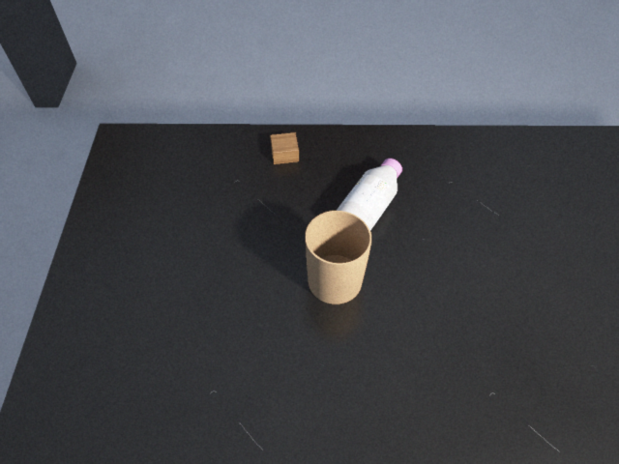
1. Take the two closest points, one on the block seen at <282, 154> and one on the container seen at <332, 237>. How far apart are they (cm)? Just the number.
18.4
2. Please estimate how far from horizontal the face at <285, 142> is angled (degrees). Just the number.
0
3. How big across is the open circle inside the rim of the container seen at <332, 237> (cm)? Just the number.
7.4
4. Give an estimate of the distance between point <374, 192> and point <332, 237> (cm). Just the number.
9.4
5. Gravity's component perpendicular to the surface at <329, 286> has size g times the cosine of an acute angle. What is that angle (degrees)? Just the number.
88
